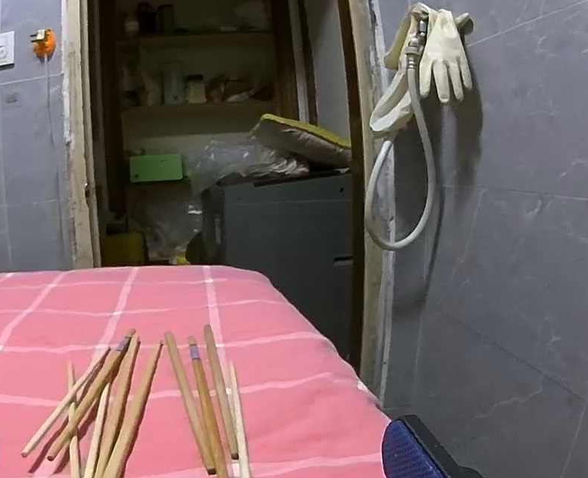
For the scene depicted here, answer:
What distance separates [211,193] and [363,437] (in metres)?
1.432

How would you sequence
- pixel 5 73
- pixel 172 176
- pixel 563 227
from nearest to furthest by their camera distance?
pixel 563 227
pixel 5 73
pixel 172 176

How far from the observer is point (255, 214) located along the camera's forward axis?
1.430 m

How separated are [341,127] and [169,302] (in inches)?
56.25

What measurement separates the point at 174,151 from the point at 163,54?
52.6 cm

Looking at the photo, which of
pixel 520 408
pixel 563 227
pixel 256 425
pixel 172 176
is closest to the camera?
pixel 256 425

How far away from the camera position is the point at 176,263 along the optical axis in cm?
215.4

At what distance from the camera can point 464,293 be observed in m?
0.970

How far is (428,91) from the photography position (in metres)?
0.843

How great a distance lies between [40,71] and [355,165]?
2.702 ft

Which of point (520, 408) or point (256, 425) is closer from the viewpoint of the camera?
point (256, 425)

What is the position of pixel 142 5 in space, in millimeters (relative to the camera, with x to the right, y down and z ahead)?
(-719, -1249, 2117)

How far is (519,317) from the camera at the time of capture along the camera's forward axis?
781mm

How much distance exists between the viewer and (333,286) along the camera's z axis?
1528mm

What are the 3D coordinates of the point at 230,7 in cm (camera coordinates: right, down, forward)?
(-27.4, -123.9, 223.1)

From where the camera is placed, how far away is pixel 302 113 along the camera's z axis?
2255 mm

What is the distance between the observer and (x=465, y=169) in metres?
0.951

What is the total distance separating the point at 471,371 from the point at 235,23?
2.039m

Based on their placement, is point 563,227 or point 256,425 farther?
point 563,227

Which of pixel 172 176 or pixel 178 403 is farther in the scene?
pixel 172 176

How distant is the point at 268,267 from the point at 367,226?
1.702 feet

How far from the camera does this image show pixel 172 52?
2198 mm

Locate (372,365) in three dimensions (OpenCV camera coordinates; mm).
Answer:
(219, 331, 1198)
